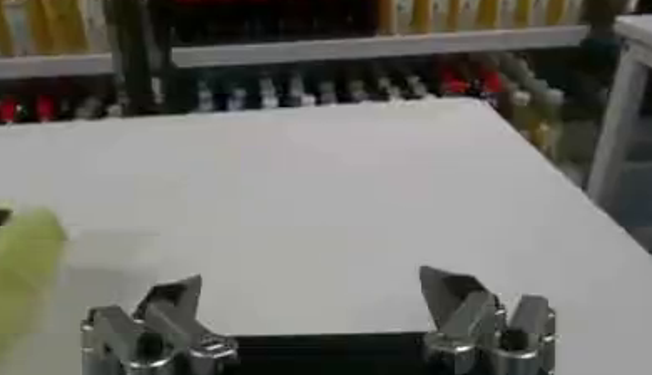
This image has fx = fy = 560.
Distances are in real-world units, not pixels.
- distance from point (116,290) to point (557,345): 12 in
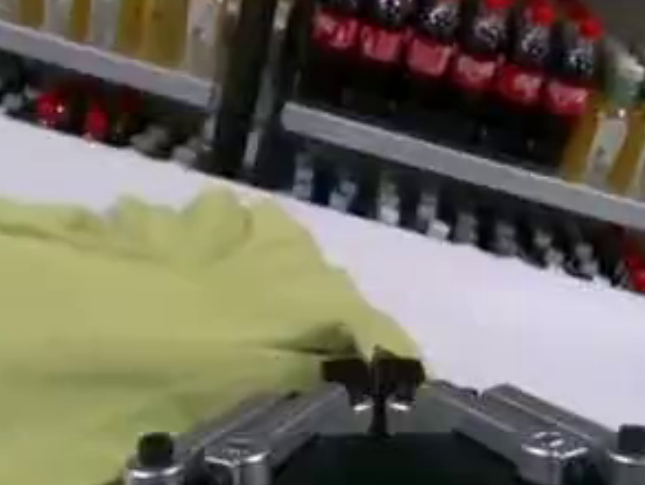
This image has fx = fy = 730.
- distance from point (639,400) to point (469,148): 27 in
